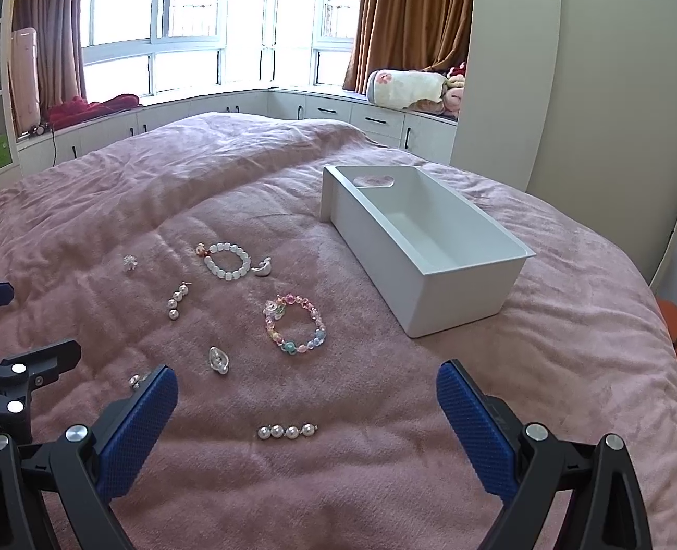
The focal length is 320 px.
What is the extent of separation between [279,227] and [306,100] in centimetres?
186.3

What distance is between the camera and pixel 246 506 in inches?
7.90

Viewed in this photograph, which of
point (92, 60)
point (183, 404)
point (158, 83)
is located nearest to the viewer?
point (183, 404)

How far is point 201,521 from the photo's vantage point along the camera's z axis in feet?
0.595

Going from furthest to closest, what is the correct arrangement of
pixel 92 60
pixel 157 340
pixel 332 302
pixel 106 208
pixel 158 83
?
pixel 158 83
pixel 92 60
pixel 106 208
pixel 332 302
pixel 157 340

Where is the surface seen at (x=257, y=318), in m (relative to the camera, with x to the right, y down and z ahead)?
(-0.092, 0.050, 0.355)

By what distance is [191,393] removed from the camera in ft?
0.891

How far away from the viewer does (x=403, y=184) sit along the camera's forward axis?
0.567m

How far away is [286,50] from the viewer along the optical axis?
97.77 inches

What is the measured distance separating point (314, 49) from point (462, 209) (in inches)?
104.70

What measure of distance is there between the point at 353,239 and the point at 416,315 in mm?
174

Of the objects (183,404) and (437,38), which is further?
(437,38)

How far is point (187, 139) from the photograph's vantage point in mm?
910

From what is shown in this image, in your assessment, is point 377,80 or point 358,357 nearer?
point 358,357

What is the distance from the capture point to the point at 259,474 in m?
0.228

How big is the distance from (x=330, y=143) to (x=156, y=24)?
2.093 meters

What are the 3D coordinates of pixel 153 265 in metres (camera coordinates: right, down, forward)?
(-0.247, -0.013, 0.378)

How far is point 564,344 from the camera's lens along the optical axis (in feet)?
1.145

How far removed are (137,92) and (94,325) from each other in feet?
7.724

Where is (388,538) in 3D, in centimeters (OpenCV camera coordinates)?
(4.5, 20.6, 18.5)

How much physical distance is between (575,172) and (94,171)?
71.20 inches

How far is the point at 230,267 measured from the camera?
413mm

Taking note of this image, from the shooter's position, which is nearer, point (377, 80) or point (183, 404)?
point (183, 404)
